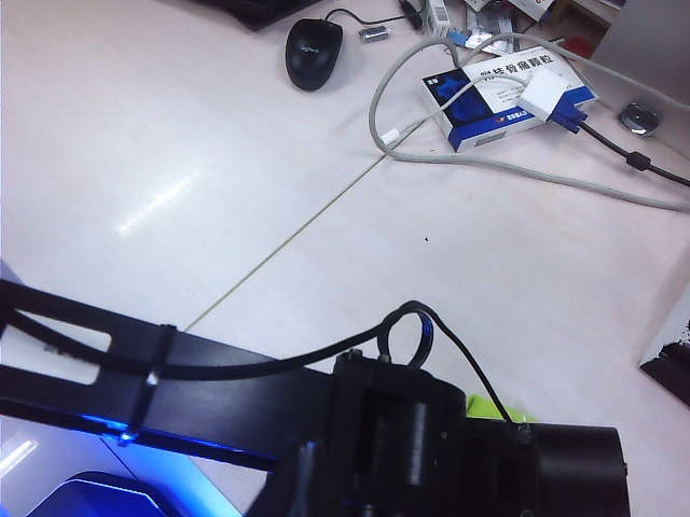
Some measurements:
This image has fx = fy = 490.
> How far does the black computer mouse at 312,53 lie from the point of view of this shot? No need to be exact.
22 in
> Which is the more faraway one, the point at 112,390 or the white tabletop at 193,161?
the white tabletop at 193,161
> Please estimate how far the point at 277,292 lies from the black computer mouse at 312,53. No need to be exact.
11 in
